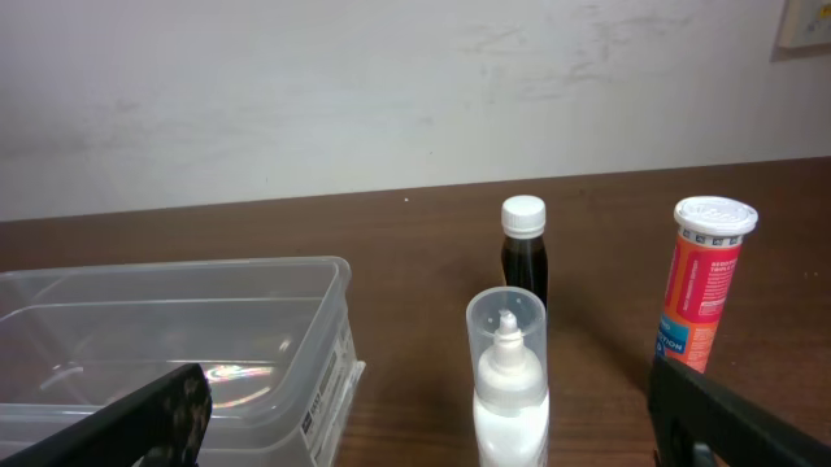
(1) If a photographer sorted just the small bottle at (523, 254) and the white bottle at (507, 310) into near and far layers, would the small bottle at (523, 254) go in the background or the foreground?
Solution: The background.
(2) If the next step is backing off from the white cap at (523, 208), which way, left or right in the camera image, should the gripper head?
Solution: Left.
